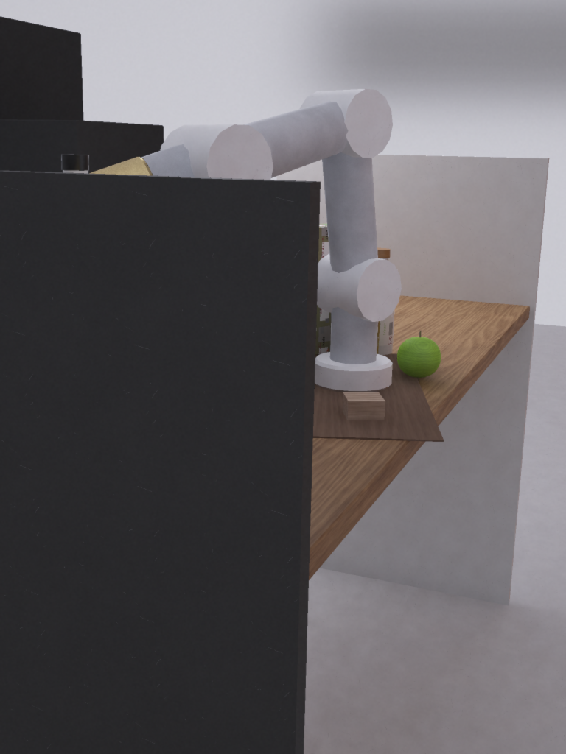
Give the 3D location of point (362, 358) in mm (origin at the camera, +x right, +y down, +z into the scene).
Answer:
(106, -24, 1210)

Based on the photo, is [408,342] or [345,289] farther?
[408,342]

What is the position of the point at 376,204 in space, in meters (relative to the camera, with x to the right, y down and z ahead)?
(0.205, -0.381, 2.000)

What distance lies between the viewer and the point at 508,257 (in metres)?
1.917

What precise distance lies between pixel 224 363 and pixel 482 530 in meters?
1.533

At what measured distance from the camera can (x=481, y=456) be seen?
6.679 ft

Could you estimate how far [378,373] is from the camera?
120.0cm

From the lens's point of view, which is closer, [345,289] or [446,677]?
[345,289]

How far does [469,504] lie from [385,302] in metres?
1.003

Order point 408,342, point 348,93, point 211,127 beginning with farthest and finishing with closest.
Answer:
point 408,342 > point 348,93 > point 211,127

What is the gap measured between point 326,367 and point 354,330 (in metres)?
0.062

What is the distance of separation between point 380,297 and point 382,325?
0.760ft

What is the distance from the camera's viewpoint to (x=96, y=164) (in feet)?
9.843

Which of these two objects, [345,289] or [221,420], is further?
[345,289]

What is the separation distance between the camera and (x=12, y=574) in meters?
0.796

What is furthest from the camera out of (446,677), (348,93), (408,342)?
(446,677)

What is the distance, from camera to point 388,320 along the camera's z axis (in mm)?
1417

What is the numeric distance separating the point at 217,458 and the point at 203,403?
0.143 ft

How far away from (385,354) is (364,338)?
9.13 inches

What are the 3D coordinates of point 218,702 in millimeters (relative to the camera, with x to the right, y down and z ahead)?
(-53, 266, 741)

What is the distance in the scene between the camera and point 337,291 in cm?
118.5

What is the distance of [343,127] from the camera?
1084mm

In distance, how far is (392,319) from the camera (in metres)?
1.424
